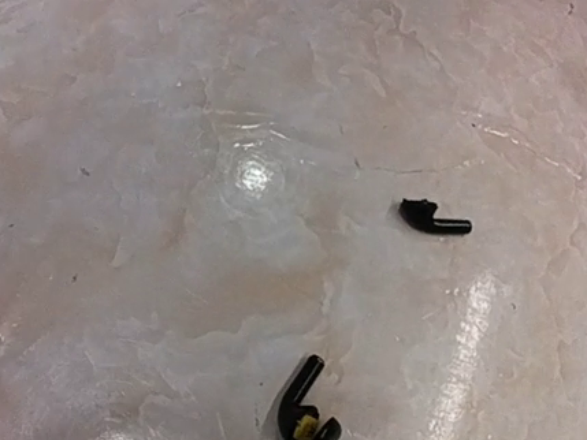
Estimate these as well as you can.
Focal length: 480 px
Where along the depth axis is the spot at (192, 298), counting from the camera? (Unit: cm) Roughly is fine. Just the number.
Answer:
17
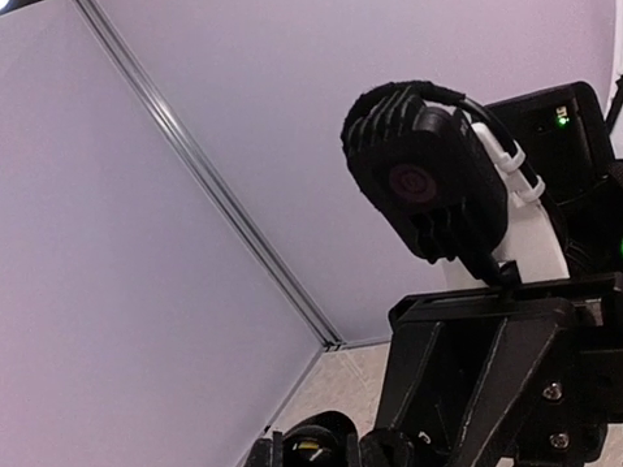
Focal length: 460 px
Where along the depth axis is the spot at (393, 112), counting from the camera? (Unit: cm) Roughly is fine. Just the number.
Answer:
12
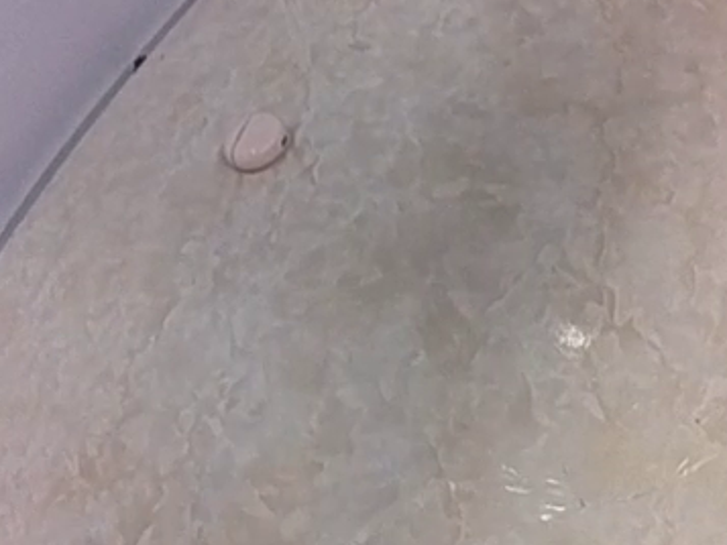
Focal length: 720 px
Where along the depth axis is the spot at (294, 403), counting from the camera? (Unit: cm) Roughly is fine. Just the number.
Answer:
40
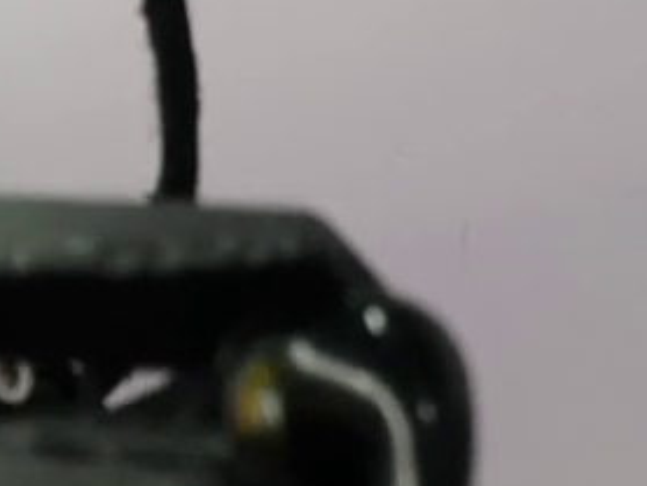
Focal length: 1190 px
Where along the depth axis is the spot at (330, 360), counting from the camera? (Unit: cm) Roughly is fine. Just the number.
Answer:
7
